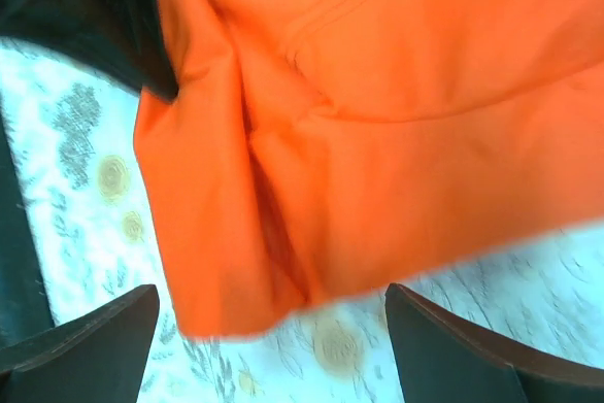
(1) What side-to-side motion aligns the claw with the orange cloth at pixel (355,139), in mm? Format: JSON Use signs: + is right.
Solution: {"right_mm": 41}
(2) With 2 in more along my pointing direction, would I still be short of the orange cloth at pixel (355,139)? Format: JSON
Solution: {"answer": true}
